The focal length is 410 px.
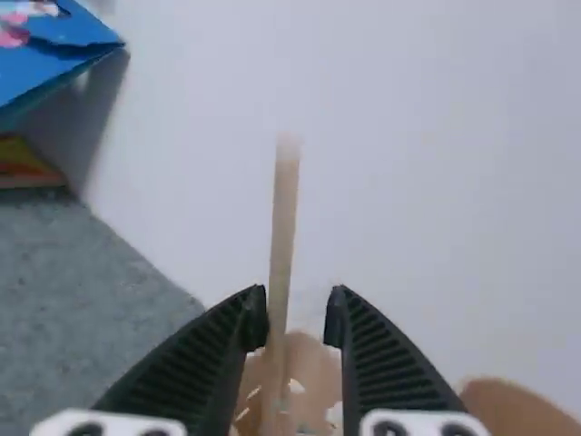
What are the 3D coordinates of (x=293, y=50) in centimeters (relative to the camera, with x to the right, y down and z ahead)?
(-0.5, -14.7, 35.9)

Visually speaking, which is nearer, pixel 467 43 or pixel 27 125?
pixel 467 43

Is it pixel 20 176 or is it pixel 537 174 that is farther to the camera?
pixel 20 176

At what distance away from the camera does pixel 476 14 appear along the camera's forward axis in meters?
0.30

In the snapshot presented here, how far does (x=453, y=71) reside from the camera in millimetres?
310

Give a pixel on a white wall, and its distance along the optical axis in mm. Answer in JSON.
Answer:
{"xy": [437, 136], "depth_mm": 321}

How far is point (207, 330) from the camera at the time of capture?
102 millimetres

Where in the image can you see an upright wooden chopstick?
(283, 227)

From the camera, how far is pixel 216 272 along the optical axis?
0.43 meters

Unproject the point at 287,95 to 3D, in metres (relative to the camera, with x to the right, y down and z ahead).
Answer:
(-0.011, -0.110, 0.368)

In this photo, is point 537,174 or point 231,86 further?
point 231,86

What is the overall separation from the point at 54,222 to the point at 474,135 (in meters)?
0.43

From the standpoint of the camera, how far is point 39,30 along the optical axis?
0.39 metres

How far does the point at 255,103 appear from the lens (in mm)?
382

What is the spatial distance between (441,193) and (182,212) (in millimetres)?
263

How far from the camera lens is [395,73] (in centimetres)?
32.7

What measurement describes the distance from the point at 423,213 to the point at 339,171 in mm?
80

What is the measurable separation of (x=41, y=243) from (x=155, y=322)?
144 mm

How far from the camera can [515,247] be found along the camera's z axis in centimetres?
31.1
